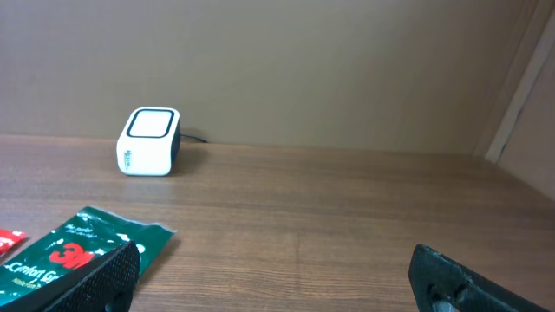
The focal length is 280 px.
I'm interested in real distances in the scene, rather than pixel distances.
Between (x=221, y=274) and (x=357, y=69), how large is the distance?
1.531 ft

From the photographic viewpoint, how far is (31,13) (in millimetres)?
511

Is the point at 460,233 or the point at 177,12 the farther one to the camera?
the point at 177,12

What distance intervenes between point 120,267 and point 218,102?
53.8 centimetres

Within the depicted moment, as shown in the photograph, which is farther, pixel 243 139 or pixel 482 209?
pixel 243 139

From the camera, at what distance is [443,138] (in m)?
0.648

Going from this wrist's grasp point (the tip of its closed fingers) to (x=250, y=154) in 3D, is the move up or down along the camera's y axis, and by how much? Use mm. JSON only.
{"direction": "up", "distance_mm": 36}

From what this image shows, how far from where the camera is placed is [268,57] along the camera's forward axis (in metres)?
0.561

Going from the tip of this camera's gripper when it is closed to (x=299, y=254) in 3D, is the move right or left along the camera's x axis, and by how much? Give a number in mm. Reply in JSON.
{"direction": "right", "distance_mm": 31}

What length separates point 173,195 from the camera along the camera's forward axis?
0.440 meters

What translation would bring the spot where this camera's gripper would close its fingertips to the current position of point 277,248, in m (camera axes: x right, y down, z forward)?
(0.003, 0.082, 0.257)

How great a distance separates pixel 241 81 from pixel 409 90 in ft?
1.173

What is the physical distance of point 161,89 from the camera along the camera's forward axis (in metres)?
0.580

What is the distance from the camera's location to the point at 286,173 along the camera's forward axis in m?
0.524

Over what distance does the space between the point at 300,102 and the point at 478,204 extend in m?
0.374

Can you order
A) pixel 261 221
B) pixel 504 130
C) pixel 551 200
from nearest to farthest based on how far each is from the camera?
pixel 261 221 → pixel 551 200 → pixel 504 130

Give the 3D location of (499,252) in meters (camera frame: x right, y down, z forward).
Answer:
(0.300, 0.130, 0.371)

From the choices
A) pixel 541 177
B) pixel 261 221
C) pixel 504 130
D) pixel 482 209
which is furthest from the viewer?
pixel 504 130

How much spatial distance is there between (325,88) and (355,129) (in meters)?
0.118

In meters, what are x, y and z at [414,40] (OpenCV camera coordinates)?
(0.277, -0.229, 0.555)

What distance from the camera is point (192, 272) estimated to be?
0.309m

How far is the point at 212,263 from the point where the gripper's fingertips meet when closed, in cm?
25.5

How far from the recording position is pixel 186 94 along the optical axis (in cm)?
58.6

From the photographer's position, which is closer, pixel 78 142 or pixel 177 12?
pixel 177 12

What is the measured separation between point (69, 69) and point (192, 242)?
0.463m

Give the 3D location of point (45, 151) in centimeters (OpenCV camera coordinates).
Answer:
(-44.8, -0.8, 54.4)

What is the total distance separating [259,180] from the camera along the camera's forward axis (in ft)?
1.625
